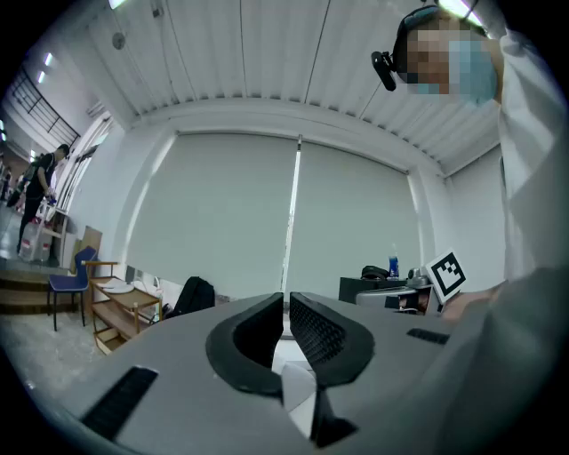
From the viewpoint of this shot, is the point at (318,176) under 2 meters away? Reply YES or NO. YES.
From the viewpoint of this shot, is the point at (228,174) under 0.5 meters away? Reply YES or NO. NO.
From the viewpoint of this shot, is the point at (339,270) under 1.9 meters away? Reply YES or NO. YES.
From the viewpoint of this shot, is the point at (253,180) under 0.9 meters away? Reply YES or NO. NO.
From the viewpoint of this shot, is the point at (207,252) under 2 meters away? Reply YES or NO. YES.
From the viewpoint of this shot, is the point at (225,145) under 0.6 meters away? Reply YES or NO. NO.
